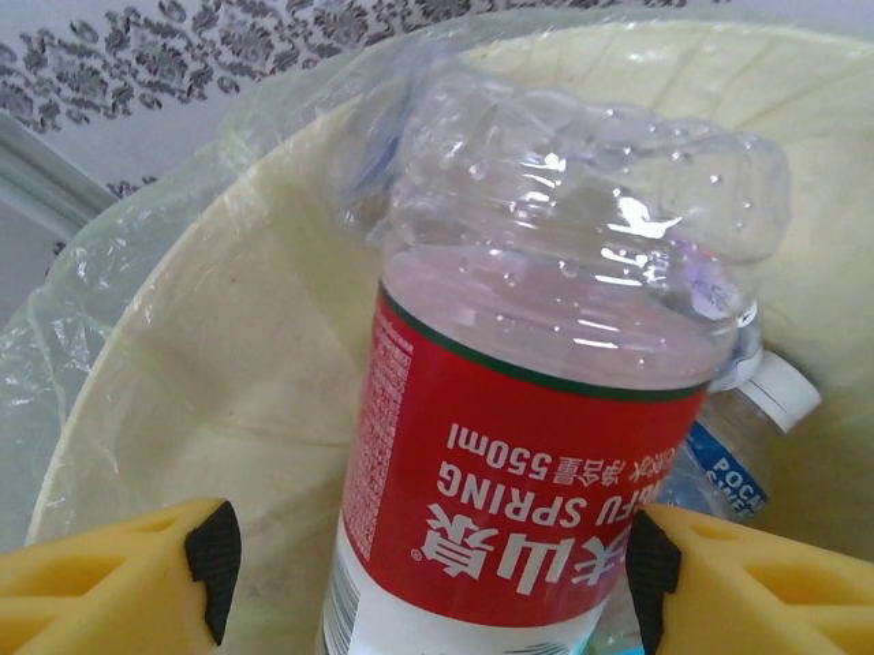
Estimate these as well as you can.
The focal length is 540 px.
the white cap at <784, 395> approach depth from the jaw tips - 11.4 centimetres
the white cap at <784, 395> lateral side relative to the gripper - right
